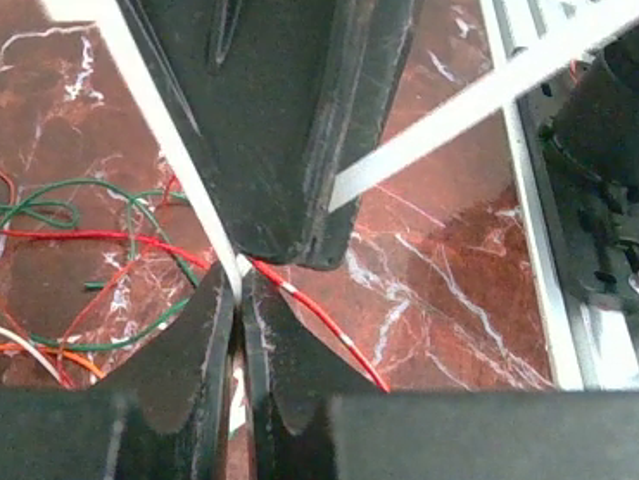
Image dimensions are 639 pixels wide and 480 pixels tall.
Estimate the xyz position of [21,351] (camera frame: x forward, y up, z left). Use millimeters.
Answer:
(237, -41, 108)

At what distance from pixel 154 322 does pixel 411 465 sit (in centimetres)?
23.7

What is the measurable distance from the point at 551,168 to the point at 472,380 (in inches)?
5.53

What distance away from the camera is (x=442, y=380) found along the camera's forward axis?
0.282 metres

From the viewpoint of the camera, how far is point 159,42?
116 mm

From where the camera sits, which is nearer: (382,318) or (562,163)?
(382,318)

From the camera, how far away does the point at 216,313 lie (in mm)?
112

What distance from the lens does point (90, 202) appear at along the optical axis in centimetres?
28.7

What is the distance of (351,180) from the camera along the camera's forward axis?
13.9 cm

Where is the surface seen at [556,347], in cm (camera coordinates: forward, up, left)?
(30.9, -4.6, -10.2)

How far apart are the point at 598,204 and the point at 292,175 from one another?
28.6cm

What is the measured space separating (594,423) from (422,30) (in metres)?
0.444

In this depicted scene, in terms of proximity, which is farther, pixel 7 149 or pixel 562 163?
pixel 562 163

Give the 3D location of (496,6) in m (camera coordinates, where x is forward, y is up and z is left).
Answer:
(0.499, 0.171, -0.128)

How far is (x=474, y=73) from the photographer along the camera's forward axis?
43.2 centimetres

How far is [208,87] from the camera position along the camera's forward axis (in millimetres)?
115

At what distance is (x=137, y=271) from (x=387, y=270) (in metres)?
0.111

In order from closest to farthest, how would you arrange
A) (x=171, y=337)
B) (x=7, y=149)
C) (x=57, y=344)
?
(x=171, y=337) → (x=57, y=344) → (x=7, y=149)

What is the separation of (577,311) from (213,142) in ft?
0.835

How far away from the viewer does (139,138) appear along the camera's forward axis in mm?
318

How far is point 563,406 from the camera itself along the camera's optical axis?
0.036 metres

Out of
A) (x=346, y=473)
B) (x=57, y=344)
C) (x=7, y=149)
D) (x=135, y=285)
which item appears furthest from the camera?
(x=7, y=149)
